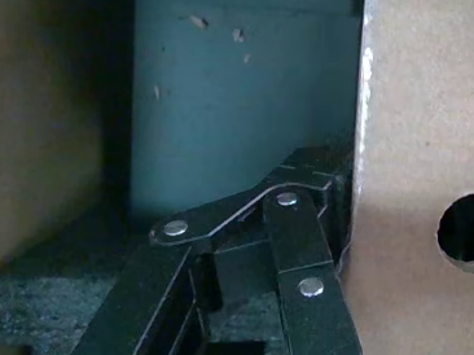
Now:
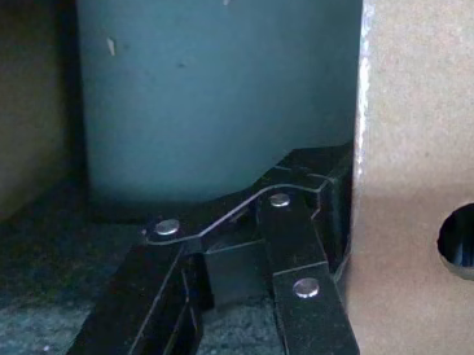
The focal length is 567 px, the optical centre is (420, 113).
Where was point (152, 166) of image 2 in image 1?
[180, 186]
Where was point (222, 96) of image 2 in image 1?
[239, 131]
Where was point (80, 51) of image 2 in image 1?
[134, 95]
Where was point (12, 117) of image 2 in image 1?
[76, 144]
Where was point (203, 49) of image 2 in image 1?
[227, 95]
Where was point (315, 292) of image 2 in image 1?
on the gripper
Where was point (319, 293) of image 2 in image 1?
on the gripper
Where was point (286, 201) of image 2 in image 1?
on the gripper
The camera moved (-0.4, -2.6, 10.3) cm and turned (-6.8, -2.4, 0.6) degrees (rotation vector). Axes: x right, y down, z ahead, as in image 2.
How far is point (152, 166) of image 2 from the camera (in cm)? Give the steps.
Match in image 1: (180, 186)
Lens distortion: small
With the camera's turn undone = (180, 186) rotated by (6.8, 2.4, -0.6) degrees = (210, 120)
Parallax in x = 210 - 152 = 58 px
Pixels from centre = 210 - 420 = -210 px
Depth = (focal length · move right - pixels from centre · move ahead) / parallax = (567 · (-0.4) - (-210) · 10.3) / 58 = (-226.8 - (-2163)) / 58 = 1936.2 / 58 = 33.4 cm
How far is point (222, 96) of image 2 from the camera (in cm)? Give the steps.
Match in image 1: (239, 131)
Lens distortion: small
With the camera's turn undone = (239, 131) rotated by (6.8, 2.4, -0.6) degrees = (264, 66)
Parallax in x = 264 - 222 = 42 px
Pixels from centre = 264 - 420 = -156 px
Depth = (focal length · move right - pixels from centre · move ahead) / parallax = (567 · (-0.4) - (-156) · 10.3) / 42 = (-226.8 - (-1606.8)) / 42 = 1380 / 42 = 32.9 cm
